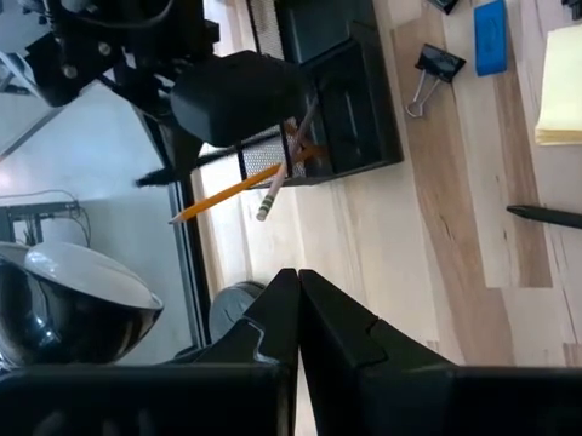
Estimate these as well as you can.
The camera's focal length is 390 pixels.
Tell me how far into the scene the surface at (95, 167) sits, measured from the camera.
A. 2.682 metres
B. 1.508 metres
A
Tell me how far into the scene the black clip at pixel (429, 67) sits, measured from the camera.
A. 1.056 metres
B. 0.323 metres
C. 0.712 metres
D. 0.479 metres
B
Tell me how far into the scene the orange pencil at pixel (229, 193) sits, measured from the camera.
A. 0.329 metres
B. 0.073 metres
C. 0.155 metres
A
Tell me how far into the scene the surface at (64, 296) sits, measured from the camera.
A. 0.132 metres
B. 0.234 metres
B
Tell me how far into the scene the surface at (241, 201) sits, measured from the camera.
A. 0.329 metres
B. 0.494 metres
B
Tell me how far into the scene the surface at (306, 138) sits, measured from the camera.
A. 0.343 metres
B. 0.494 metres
A
